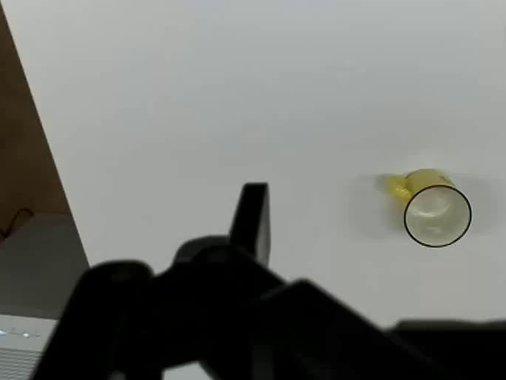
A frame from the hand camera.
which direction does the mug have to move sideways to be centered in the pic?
Left
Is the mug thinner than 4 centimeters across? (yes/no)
No
